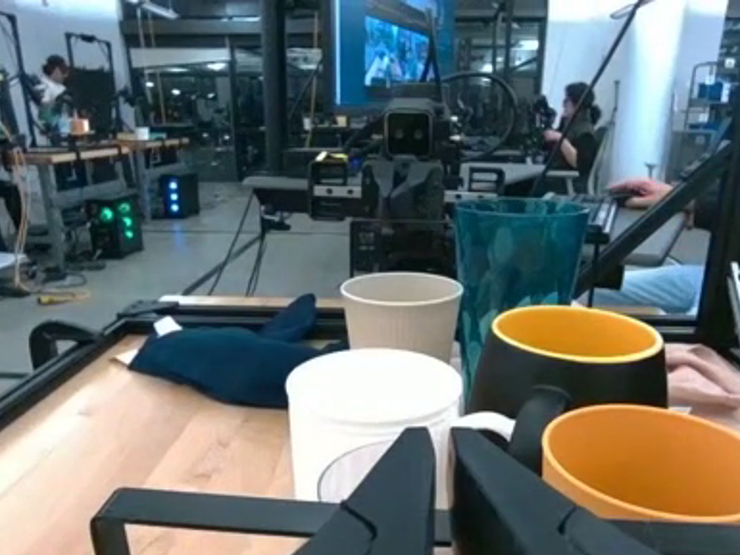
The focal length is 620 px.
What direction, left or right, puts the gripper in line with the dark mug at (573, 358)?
Right.
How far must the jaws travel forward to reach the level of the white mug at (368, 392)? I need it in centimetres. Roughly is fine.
18 centimetres.
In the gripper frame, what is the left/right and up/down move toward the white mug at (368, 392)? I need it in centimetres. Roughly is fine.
Left 2 centimetres; down 7 centimetres.
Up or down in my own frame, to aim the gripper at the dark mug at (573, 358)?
Down.
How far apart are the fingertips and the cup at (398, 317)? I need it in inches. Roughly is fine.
11 inches.
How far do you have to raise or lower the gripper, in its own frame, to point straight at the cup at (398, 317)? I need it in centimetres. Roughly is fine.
Down 6 centimetres.
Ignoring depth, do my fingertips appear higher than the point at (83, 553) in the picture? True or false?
True.
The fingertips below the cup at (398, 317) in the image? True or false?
True.
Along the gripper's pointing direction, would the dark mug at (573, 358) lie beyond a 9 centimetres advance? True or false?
True.
